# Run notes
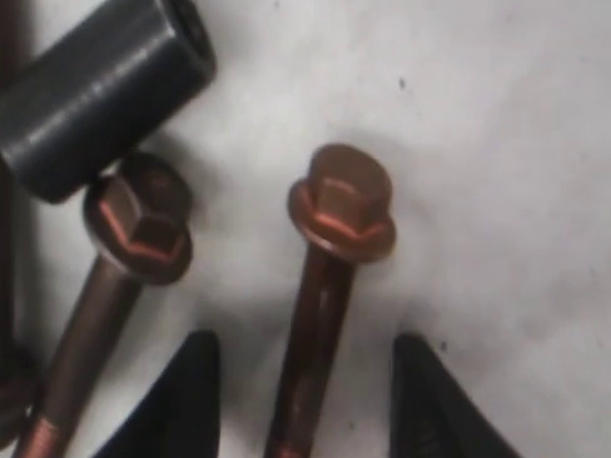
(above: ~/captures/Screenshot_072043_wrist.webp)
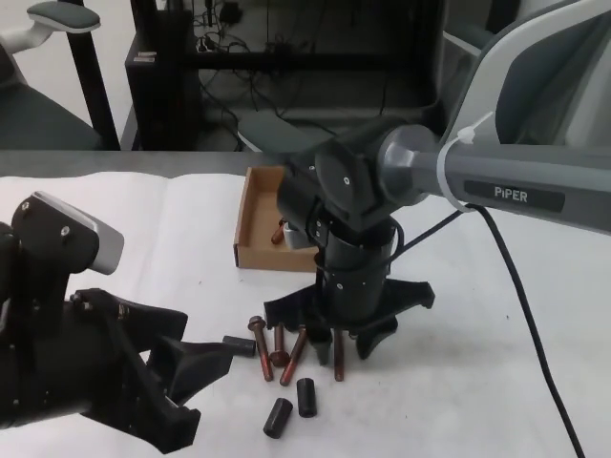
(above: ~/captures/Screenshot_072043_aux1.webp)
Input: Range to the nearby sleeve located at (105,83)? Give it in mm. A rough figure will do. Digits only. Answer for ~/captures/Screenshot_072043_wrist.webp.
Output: 89
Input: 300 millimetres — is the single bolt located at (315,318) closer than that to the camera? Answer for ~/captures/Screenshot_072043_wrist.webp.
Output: yes
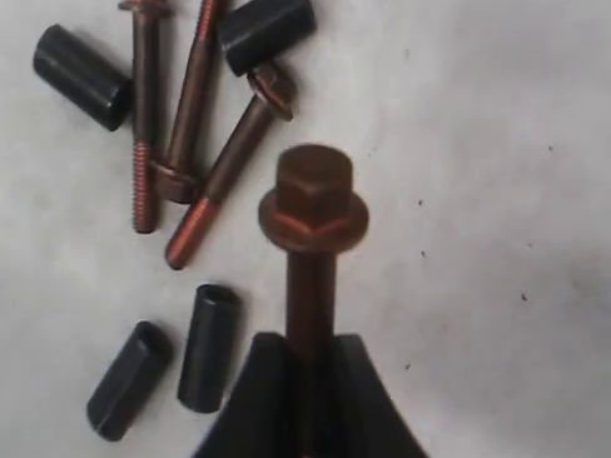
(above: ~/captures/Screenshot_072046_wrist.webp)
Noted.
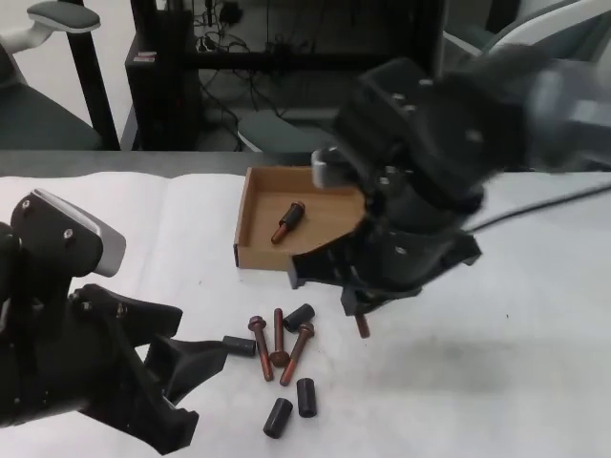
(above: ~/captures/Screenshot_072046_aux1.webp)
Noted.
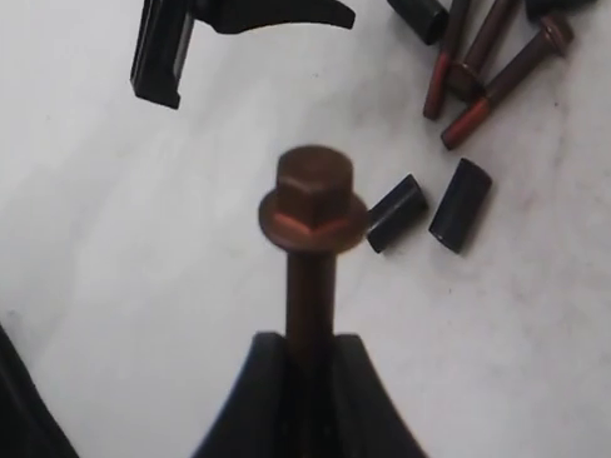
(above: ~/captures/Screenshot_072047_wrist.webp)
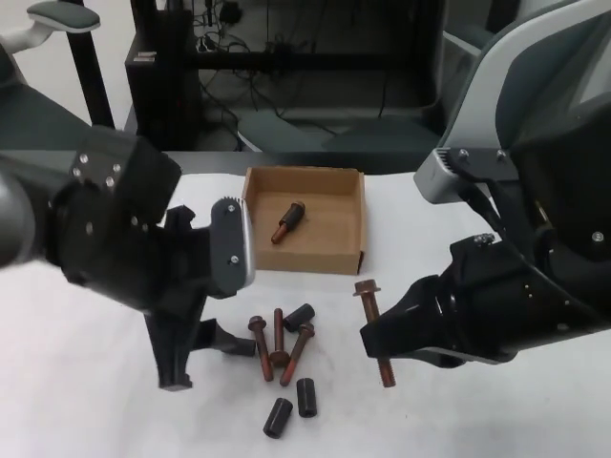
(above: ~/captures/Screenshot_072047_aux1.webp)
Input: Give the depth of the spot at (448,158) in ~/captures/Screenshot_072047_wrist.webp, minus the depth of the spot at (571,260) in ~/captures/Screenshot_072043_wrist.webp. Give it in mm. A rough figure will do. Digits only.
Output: 182
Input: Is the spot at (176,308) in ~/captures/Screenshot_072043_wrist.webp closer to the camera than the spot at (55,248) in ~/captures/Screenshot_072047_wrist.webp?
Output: yes
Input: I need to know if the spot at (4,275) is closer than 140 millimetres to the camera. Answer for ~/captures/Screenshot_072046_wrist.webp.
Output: no
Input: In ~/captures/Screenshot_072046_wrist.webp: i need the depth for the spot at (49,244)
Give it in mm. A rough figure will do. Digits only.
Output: 243
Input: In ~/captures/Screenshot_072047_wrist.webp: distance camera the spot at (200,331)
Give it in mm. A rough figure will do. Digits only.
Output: 362
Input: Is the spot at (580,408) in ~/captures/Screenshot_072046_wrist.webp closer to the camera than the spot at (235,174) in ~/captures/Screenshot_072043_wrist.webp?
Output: no
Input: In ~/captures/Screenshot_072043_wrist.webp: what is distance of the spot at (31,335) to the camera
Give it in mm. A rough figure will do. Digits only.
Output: 128
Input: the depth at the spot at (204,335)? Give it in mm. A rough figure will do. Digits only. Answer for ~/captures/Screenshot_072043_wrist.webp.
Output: 117
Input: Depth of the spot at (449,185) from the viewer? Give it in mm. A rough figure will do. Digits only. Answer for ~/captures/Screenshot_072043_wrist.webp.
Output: 109
